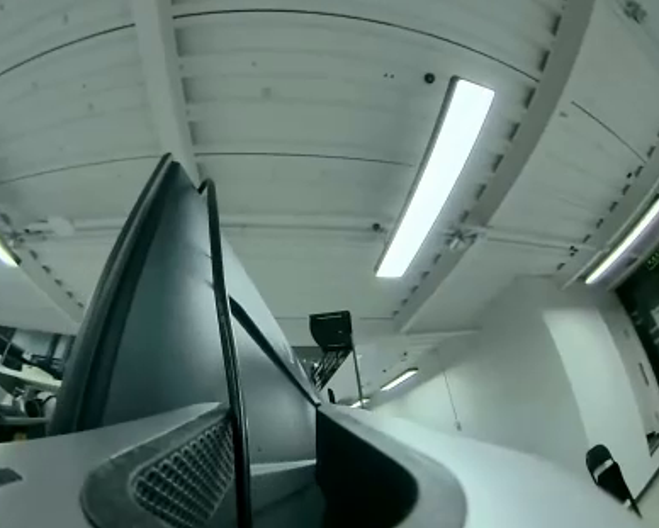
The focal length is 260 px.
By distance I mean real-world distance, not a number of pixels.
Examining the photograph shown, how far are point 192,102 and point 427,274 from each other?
2.34 meters

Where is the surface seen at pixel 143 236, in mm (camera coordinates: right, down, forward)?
(-115, -19, 134)

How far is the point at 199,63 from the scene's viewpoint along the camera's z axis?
959 millimetres

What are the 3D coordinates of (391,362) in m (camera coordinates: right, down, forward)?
(1.160, 1.757, 4.516)

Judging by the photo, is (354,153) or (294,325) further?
(294,325)

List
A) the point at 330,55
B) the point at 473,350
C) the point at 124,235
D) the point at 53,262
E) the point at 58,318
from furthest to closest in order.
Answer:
the point at 473,350 → the point at 58,318 → the point at 53,262 → the point at 330,55 → the point at 124,235

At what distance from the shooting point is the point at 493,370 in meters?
2.92

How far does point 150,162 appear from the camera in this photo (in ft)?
4.15

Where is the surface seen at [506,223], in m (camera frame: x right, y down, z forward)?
(1.522, -0.353, 2.061)

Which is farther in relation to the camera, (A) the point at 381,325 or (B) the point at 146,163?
(A) the point at 381,325

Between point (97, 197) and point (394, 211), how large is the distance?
83.94 inches

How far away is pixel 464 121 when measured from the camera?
3.192 ft

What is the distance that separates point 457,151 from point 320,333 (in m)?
0.98

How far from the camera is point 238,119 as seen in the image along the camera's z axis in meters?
1.22

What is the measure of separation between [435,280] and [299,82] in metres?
1.95

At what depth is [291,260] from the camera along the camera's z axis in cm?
212.4

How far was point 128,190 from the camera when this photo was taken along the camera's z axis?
1.36m

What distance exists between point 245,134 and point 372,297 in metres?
2.01

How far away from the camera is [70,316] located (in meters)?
2.04

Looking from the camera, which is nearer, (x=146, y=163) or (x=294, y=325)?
(x=146, y=163)

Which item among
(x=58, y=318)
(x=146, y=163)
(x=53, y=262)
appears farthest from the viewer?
(x=58, y=318)

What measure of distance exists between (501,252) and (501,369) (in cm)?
148.4

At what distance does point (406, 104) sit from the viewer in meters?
1.29
